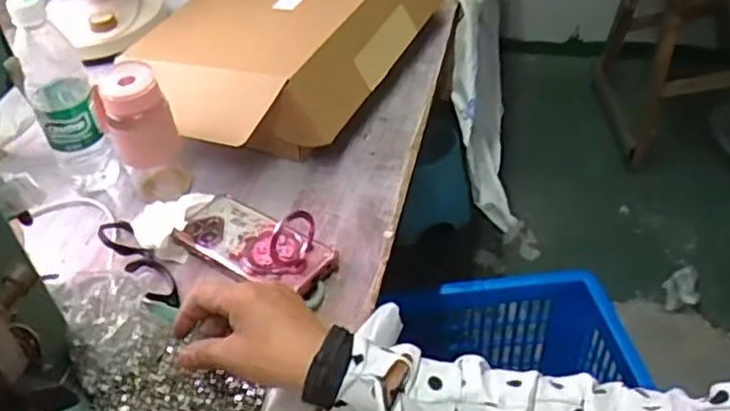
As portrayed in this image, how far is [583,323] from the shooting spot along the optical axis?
43.23 inches

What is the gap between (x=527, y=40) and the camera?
232.1 centimetres

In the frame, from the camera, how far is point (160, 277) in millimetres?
663

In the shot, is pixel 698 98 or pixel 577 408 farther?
pixel 698 98

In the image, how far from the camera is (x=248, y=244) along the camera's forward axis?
0.669 m

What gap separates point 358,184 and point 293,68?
0.519 m

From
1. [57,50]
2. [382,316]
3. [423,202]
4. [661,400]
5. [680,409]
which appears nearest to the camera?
[680,409]

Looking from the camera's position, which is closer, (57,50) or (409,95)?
(57,50)

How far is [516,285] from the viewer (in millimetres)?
1067

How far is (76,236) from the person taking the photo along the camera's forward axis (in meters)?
0.709

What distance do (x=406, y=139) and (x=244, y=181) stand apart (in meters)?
0.202

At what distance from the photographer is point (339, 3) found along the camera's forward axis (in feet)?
3.533

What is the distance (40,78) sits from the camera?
710 millimetres

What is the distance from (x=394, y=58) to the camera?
0.868 metres

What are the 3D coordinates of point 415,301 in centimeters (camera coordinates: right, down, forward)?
(8.1, 15.4, 108.1)

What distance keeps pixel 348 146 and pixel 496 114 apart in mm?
811

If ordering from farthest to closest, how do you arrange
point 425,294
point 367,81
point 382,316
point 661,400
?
point 425,294 → point 367,81 → point 382,316 → point 661,400

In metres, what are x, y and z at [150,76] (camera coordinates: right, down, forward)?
(-0.216, -0.129, 0.663)

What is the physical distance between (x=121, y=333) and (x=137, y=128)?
0.859ft

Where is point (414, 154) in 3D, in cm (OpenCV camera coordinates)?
(5.7, -5.9, 78.6)

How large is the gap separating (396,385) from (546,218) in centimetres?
143.7

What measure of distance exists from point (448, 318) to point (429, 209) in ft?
2.017

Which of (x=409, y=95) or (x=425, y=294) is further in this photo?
(x=425, y=294)
